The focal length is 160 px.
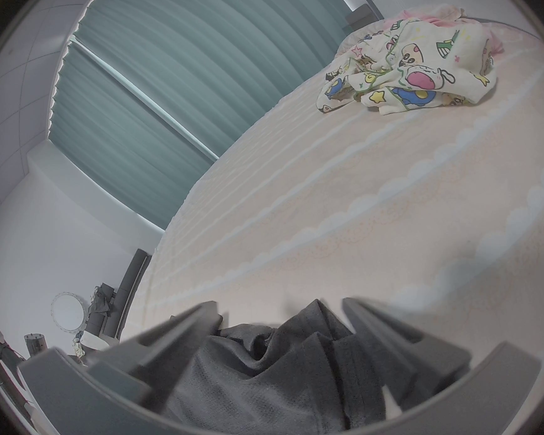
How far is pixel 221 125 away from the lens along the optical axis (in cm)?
132.8

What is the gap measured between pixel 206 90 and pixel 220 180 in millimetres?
1126

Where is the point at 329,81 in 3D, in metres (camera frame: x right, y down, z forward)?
(0.118, -0.282, 0.263)

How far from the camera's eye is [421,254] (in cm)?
7.2

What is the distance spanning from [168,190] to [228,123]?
111.5 cm

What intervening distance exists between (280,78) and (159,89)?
3.468 ft

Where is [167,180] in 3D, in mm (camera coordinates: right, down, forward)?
(-1225, -439, 1679)

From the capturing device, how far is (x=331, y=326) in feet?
0.280

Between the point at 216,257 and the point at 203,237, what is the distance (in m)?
0.121

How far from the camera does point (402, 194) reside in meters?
0.099

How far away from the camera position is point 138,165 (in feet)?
4.948

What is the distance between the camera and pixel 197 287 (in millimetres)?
236

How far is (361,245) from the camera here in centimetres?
10.4

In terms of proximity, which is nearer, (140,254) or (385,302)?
(385,302)

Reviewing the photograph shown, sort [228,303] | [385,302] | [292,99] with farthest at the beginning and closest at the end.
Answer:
[292,99]
[228,303]
[385,302]

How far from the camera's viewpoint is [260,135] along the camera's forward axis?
23.49 inches

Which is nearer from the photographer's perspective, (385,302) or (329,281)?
(385,302)

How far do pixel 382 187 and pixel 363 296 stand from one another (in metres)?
0.086

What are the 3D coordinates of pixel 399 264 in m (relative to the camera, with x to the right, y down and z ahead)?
(0.076, 0.028, 0.079)

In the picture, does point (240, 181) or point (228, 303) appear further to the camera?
point (240, 181)

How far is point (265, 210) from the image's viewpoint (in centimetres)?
22.3

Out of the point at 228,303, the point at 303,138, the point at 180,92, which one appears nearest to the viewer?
the point at 228,303

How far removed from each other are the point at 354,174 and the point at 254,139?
57.9 cm
